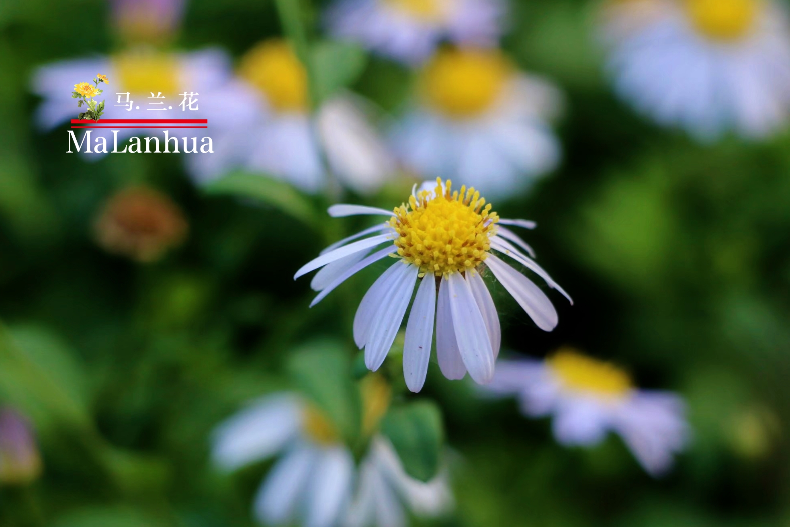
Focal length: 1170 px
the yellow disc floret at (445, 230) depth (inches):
4.7
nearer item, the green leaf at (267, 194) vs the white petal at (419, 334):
white petal
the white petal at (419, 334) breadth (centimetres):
0.3
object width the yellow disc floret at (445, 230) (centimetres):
1.1
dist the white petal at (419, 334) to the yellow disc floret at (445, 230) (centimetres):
1.3
